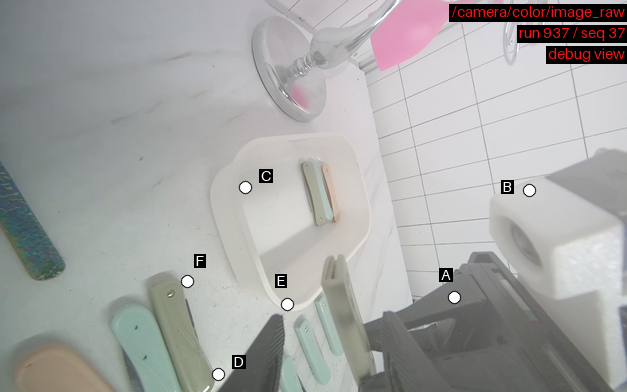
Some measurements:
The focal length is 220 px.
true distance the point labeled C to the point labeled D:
17.7 cm
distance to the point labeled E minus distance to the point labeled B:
11.8 cm
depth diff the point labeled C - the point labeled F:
6.5 cm
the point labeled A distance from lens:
13.3 cm
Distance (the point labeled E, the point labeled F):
9.2 cm
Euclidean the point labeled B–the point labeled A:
7.5 cm
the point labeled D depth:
20.7 cm
